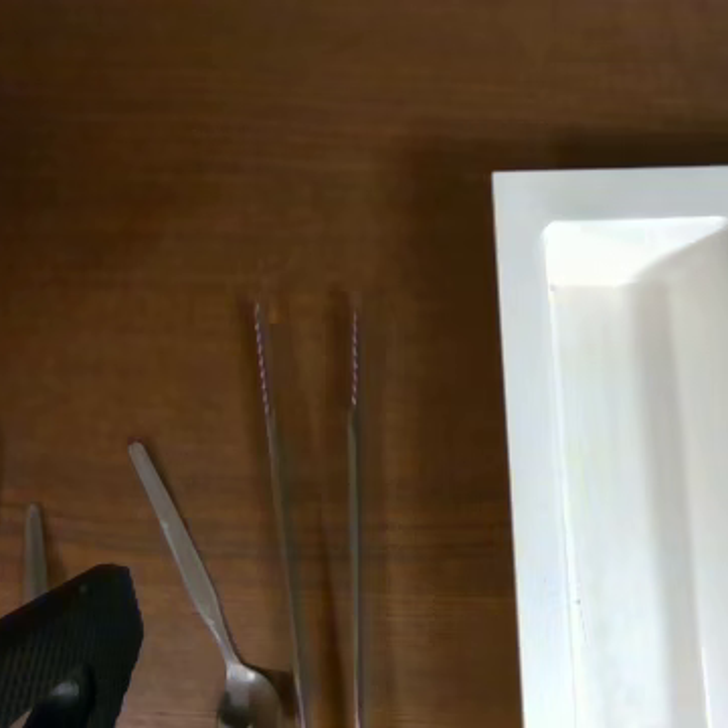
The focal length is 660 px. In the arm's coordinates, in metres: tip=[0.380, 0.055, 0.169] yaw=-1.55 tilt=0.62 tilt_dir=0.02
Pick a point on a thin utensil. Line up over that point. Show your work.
Thin utensil: pixel (251, 698)
Where the gripper would land: (449, 517)
Gap right in the picture ≈ -0.078 m
Gap up in the picture ≈ -0.071 m
Picture right, in the arm's axes = (cos(yaw), sin(yaw)) = (cos(-1.55), sin(-1.55)) = (0.021, -1.000)
Picture up, in the arm's axes = (-sin(yaw), cos(yaw)) = (1.000, 0.021)
Move = gap right × picture right + gap up × picture up = -0.078 × (0.021, -1.000) + (-0.071) × (1.000, 0.021) = (-0.073, 0.077) m
New position = tip + move = (0.380, 0.055) + (-0.073, 0.077) = (0.307, 0.132) m
Distance to move = √((-0.073)² + 0.077²) = 0.106 m
Lined up to begin with (within 0.02 m)? 0.106 ≥ 0.02, so no
